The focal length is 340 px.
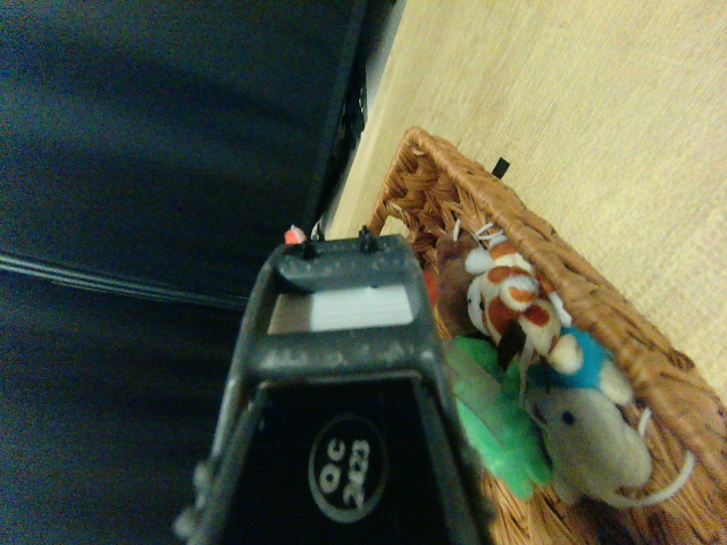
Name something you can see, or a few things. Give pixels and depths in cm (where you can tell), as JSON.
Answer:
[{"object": "orange-and-white striped toy", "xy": [508, 298]}, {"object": "blue cap", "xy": [586, 360], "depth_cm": 13.3}]

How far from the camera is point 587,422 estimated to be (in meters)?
0.13

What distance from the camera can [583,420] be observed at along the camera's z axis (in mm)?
129

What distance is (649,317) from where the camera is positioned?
0.14m
